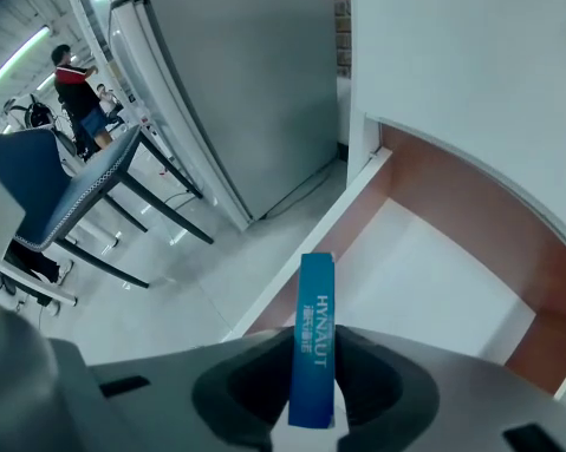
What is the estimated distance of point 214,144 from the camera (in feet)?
1.34

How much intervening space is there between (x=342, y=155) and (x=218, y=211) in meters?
0.60

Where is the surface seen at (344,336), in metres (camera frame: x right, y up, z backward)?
(0.031, -0.059, -0.081)

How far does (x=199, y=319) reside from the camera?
0.54 meters

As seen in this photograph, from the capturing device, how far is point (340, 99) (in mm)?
589

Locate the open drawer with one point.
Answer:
(450, 260)

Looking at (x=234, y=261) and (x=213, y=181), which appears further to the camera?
(x=234, y=261)

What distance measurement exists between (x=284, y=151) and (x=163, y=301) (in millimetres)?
692

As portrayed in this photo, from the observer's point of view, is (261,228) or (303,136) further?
(261,228)

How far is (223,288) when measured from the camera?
57.5 centimetres

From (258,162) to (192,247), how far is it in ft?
1.43

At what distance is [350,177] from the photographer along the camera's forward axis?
0.567 ft

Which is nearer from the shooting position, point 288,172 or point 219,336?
point 219,336

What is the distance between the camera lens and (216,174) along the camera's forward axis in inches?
17.80

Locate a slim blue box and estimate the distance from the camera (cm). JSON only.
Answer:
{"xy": [316, 321], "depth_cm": 9.1}

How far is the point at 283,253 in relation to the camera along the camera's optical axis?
0.59m

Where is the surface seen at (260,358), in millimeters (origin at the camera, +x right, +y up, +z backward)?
(-12, -58, -68)

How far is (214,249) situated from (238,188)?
27.7cm

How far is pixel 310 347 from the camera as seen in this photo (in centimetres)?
8.6
